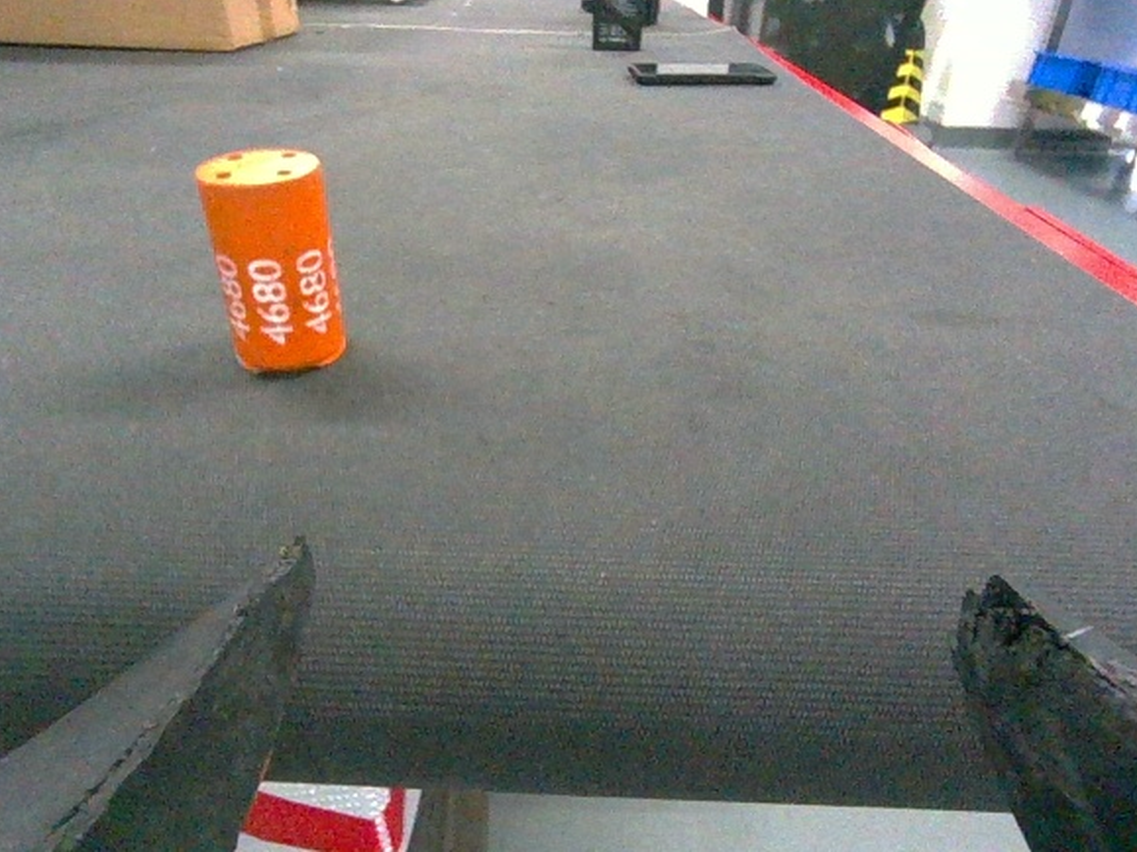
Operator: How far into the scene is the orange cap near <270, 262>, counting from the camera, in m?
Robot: 0.291 m
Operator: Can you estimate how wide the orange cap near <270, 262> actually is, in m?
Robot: 0.043 m
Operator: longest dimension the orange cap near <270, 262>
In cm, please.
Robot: 8.7 cm
